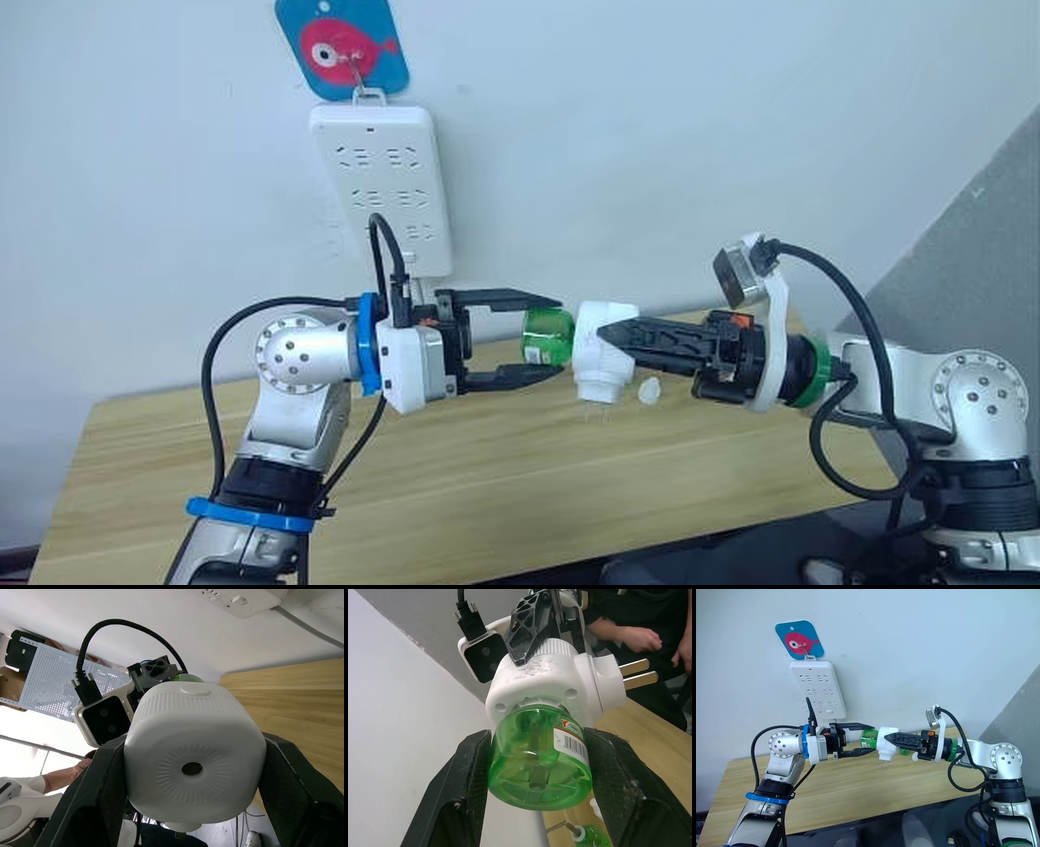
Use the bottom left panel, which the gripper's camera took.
### What gripper opening do I need for the heater at x=196, y=763?
(A) 2.6 cm
(B) 5.5 cm
(B)

### Estimate the distance between the camera and the heater at x=196, y=763.
(A) 8.6 cm
(B) 13.0 cm
(A)

